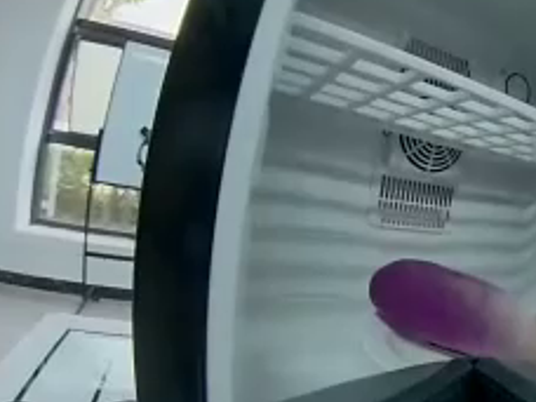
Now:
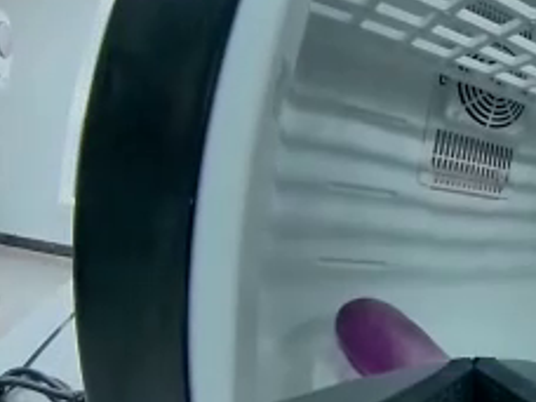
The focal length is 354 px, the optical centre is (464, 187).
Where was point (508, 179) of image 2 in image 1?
[450, 216]
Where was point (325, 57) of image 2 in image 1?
[281, 121]
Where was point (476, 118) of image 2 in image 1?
[416, 164]
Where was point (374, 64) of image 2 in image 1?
[325, 123]
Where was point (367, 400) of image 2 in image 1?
on the gripper
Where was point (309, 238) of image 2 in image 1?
[272, 276]
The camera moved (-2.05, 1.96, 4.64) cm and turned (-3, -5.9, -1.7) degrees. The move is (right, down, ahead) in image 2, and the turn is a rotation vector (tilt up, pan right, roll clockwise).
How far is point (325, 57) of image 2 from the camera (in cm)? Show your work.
In image 1: (281, 121)
Lens distortion: too large to triangulate
Depth by eye ≈ 24.2 cm
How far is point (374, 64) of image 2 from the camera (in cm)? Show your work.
In image 1: (325, 123)
Lens distortion: too large to triangulate
Depth by eye ≈ 26.3 cm
